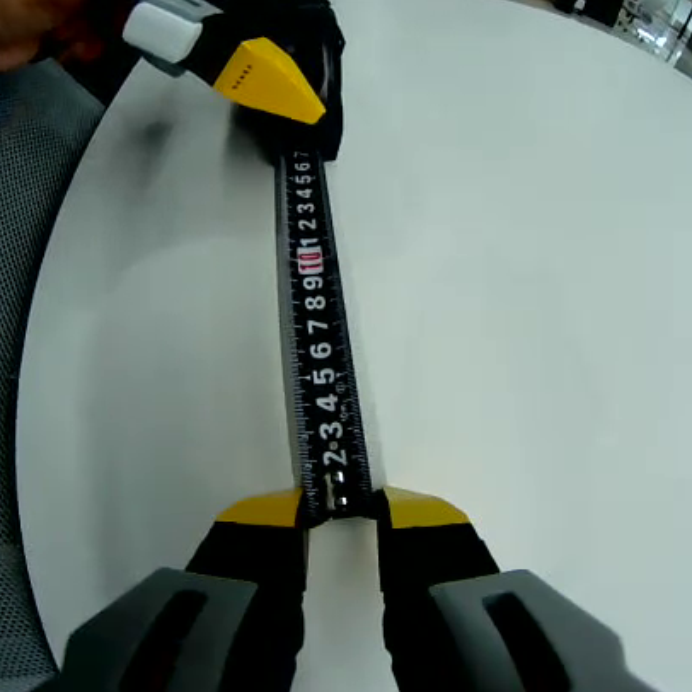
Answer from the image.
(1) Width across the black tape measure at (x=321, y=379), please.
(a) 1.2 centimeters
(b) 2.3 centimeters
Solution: (b)
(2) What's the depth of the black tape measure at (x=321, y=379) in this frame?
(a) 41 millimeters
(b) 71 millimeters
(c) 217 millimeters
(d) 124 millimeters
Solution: (d)
